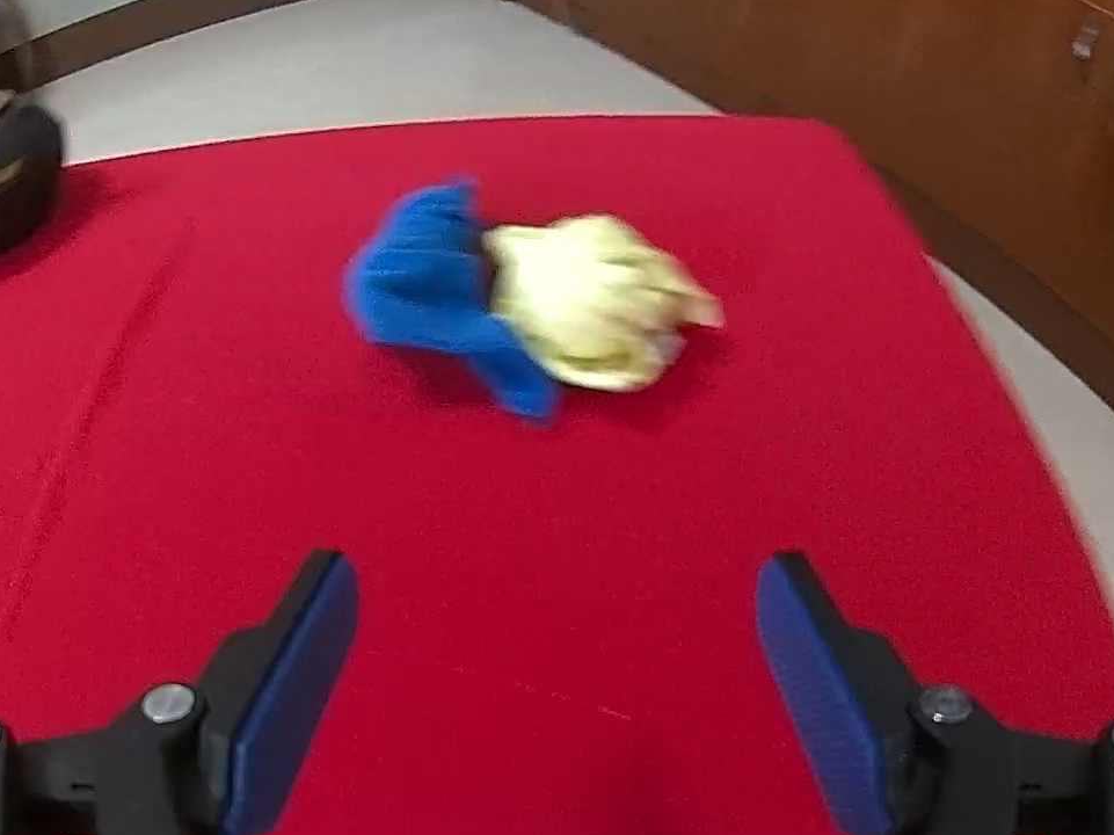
Operator: What displacement of the blue cloth at pixel 419,276, in camera-frame left/right, up/down and forward/back, would make it coincide with the yellow cloth at pixel 585,292?
1) left 0.06 m, down 0.01 m, back 0.01 m
2) right 0.06 m, down 0.01 m, back 0.01 m
Robot: 2
Operator: Is the width of the yellow cloth at pixel 585,292 larger than 0.18 m?
1) No
2) Yes
Robot: 1
